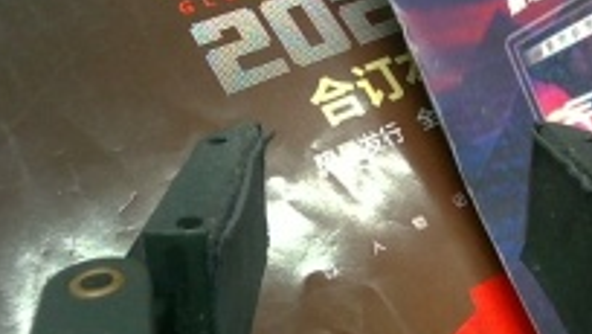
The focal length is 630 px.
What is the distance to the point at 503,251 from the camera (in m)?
0.148

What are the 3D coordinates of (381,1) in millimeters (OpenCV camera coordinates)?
(25, -48, 179)

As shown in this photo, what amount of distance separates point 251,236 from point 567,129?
56mm

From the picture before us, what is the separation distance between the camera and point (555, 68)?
144mm

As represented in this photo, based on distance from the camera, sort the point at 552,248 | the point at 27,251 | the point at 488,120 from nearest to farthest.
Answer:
the point at 552,248 → the point at 27,251 → the point at 488,120

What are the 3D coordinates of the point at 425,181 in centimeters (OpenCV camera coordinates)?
(3.2, 0.4, 15.6)

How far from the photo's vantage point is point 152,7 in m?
0.164

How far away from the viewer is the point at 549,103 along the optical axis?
0.146 metres

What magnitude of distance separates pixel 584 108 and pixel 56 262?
120 mm

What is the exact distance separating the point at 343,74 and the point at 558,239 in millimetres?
85

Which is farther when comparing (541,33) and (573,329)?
(541,33)

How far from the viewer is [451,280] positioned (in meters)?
0.146

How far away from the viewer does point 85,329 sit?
6.4 cm

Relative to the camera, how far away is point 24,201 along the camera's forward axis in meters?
0.137

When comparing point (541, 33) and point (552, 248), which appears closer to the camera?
point (552, 248)

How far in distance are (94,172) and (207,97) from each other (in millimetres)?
32

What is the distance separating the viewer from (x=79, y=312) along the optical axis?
0.218 feet

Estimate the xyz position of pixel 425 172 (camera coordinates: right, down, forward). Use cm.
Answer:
(3.3, 0.1, 15.7)

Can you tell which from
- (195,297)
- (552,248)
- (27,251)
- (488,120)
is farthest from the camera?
(488,120)

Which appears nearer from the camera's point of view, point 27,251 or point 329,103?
point 27,251

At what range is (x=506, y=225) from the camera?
149 mm

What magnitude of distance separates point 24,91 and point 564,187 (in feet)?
0.387
